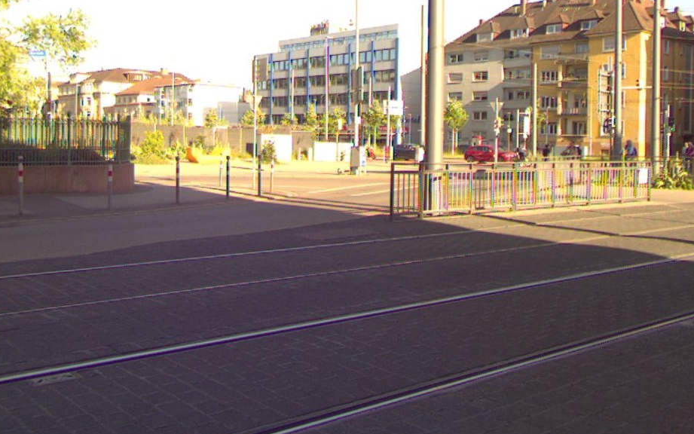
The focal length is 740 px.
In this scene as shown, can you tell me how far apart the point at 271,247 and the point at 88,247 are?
7.38 ft

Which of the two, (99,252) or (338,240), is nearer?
(99,252)

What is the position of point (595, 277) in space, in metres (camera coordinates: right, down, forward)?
(2.42, 0.55, 8.06)

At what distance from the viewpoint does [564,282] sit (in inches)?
306

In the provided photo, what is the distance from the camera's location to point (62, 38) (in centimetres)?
5614

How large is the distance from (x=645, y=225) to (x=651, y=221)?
2.55ft

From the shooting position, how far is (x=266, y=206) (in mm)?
14846

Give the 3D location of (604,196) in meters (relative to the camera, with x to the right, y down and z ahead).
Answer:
(5.87, -0.54, 18.67)

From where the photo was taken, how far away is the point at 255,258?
8434 mm

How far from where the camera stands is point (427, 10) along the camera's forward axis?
1394 cm

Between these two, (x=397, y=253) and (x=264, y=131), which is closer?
(x=397, y=253)

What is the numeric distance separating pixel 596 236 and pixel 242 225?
5146 mm

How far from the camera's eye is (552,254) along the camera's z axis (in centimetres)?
933

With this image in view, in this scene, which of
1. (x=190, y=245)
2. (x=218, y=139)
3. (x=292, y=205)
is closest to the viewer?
(x=190, y=245)

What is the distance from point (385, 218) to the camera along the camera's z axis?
12.4m

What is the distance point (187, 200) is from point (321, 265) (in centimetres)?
813

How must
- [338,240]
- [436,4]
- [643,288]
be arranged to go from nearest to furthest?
1. [643,288]
2. [338,240]
3. [436,4]

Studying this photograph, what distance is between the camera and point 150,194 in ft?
53.1

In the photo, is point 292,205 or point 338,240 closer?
point 338,240

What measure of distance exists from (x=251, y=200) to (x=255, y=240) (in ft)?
21.6

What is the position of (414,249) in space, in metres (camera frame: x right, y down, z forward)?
(0.80, 0.36, 9.59)

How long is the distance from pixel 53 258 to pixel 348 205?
807cm

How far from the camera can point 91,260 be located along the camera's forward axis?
7.84m
